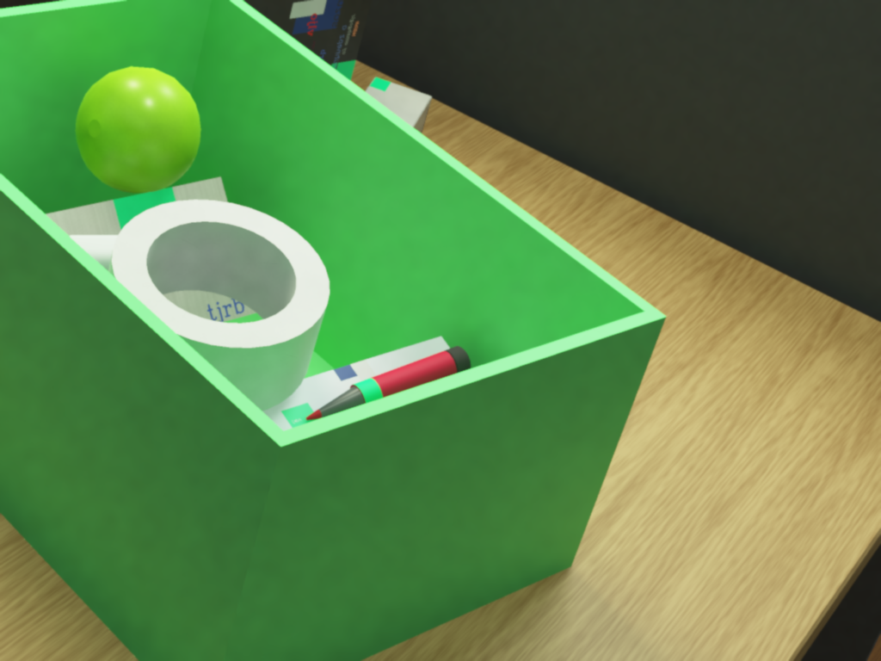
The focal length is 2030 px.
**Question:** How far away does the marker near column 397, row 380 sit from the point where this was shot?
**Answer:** 105.2cm

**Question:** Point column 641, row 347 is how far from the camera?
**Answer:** 103.8cm

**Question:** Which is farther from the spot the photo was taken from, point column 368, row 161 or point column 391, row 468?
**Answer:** Point column 368, row 161

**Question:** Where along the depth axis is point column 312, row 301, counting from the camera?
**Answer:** 101.4cm

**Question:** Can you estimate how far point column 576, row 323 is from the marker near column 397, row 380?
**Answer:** 10.1cm

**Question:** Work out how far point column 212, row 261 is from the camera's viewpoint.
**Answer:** 105.8cm

